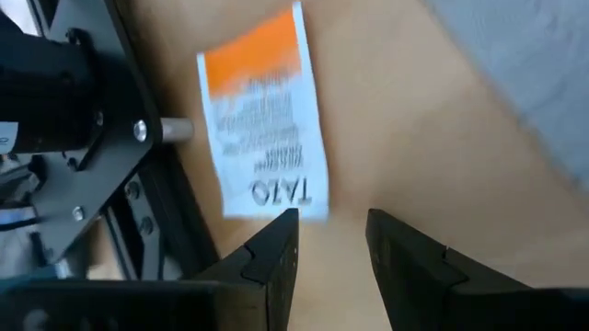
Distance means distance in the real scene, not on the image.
> Let me check the distance from the point at (x=103, y=79) to the point at (x=41, y=118). Tell me briefly.
About 35 millimeters apart.
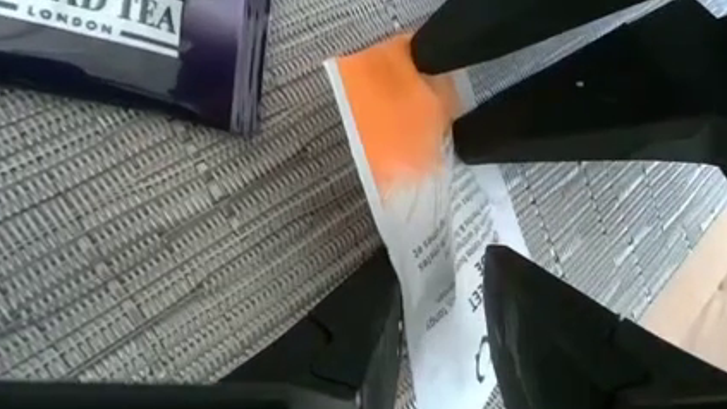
> Let me check the distance from the point at (x=48, y=234) to the point at (x=196, y=329). Tell me briefly.
About 31 millimeters apart.
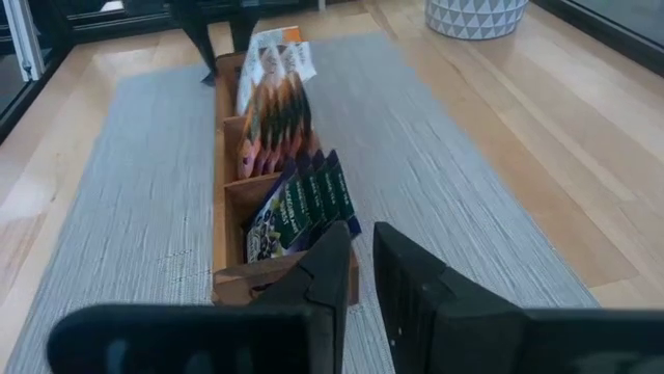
> Let me check the distance from the point at (x=52, y=189) to the point at (x=107, y=54). Tell me briefly.
About 288 millimeters apart.
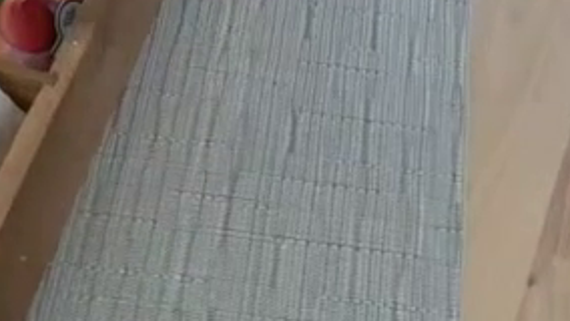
> Let me check the distance from the point at (x=478, y=233) to the point at (x=157, y=37). Tell me briefly.
About 158 millimeters apart.
